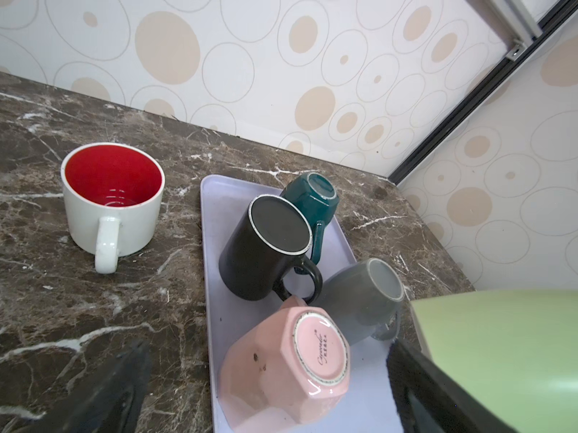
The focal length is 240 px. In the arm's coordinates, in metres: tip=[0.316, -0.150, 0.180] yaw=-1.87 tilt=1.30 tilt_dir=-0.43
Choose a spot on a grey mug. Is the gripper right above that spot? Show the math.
Grey mug: at (363, 293)
Where the gripper would land: (172, 428)
Gap right in the image ≈ 0.156 m
Gap up in the image ≈ 0.104 m
Image right, in the arm's axes = (cos(yaw), sin(yaw)) = (cos(-1.87), sin(-1.87)) = (-0.295, -0.956)
Image up, in the arm's axes = (-sin(yaw), cos(yaw)) = (0.956, -0.295)
Move = gap right × image right + gap up × image up = 0.156 × (-0.295, -0.956) + 0.104 × (0.956, -0.295) = (0.053, -0.180) m
Goal = tip + move = (0.316, -0.150) + (0.053, -0.180) = (0.369, -0.330) m
Distance to move = √(0.053² + (-0.180)²) = 0.188 m
Lined up (within 0.02 m)? 0.188 ≥ 0.02, so no
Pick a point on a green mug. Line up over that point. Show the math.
Green mug: at (310, 191)
Where the gripper would land: (172, 428)
Gap right in the image ≈ 0.089 m
Gap up in the image ≈ 0.209 m
Image right, in the arm's axes = (cos(yaw), sin(yaw)) = (cos(-1.87), sin(-1.87)) = (-0.295, -0.956)
Image up, in the arm's axes = (-sin(yaw), cos(yaw)) = (0.956, -0.295)
Move = gap right × image right + gap up × image up = 0.089 × (-0.295, -0.956) + 0.209 × (0.956, -0.295) = (0.174, -0.147) m
Goal = tip + move = (0.316, -0.150) + (0.174, -0.147) = (0.490, -0.297) m
Distance to move = √(0.174² + (-0.147)²) = 0.228 m
Already lined up (within 0.02 m)? 0.228 ≥ 0.02, so no
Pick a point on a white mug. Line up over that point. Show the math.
White mug: at (112, 178)
Where the gripper would land: (172, 428)
Gap right in the image ≈ -0.128 m
Gap up in the image ≈ 0.193 m
Image right, in the arm's axes = (cos(yaw), sin(yaw)) = (cos(-1.87), sin(-1.87)) = (-0.295, -0.956)
Image up, in the arm's axes = (-sin(yaw), cos(yaw)) = (0.956, -0.295)
Move = gap right × image right + gap up × image up = -0.128 × (-0.295, -0.956) + 0.193 × (0.956, -0.295) = (0.222, 0.065) m
Goal = tip + move = (0.316, -0.150) + (0.222, 0.065) = (0.538, -0.085) m
Distance to move = √(0.222² + 0.065²) = 0.231 m
Already lined up (within 0.02 m)? 0.231 ≥ 0.02, so no
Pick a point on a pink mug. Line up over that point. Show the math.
Pink mug: at (286, 366)
Where the gripper would land: (172, 428)
Gap right in the image ≈ 0.045 m
Gap up in the image ≈ 0.019 m
Image right, in the arm's axes = (cos(yaw), sin(yaw)) = (cos(-1.87), sin(-1.87)) = (-0.295, -0.956)
Image up, in the arm's axes = (-sin(yaw), cos(yaw)) = (0.956, -0.295)
Move = gap right × image right + gap up × image up = 0.045 × (-0.295, -0.956) + 0.019 × (0.956, -0.295) = (0.005, -0.049) m
Goal = tip + move = (0.316, -0.150) + (0.005, -0.049) = (0.321, -0.199) m
Distance to move = √(0.005² + (-0.049)²) = 0.049 m
Already lined up (within 0.02 m)? 0.049 ≥ 0.02, so no
